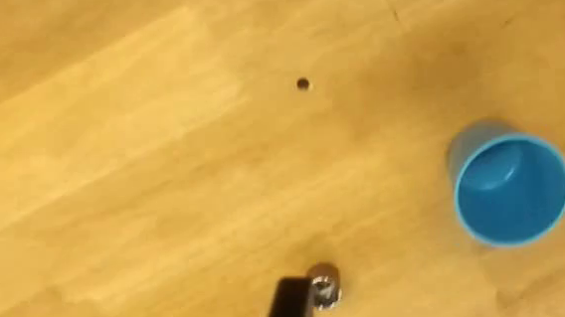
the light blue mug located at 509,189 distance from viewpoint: 0.524 meters
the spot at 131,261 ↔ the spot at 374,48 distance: 0.247 meters
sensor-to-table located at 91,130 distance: 0.550 meters
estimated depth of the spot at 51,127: 0.552 meters
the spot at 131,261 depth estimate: 0.579 meters
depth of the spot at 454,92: 0.527 meters
